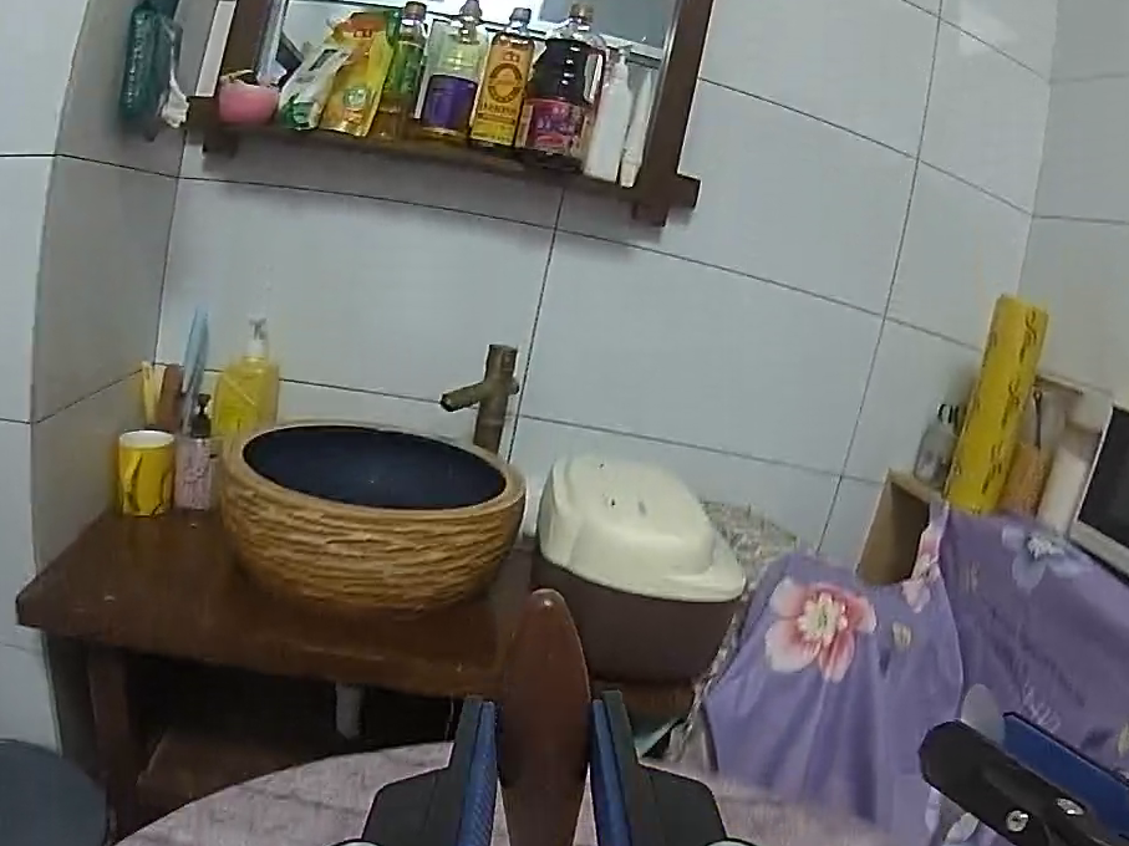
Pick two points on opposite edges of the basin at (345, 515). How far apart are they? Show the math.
Physical size ~ 34.1 cm
Edge pixels: (224, 516), (520, 516)
Size in pixels = 520 - 224 = 296 px
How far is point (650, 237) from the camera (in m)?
1.12
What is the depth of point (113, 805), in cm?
82.9
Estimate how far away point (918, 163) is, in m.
1.12
